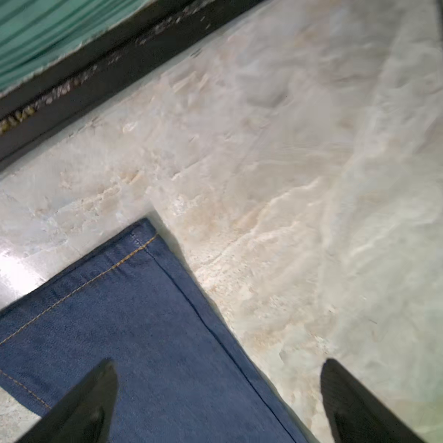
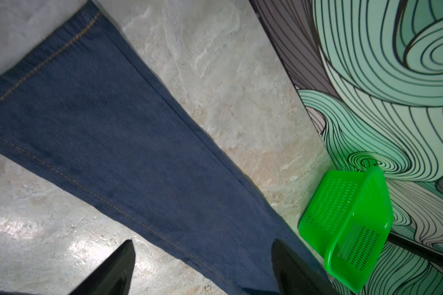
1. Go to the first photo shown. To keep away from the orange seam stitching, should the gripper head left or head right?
right
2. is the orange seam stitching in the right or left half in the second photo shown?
left
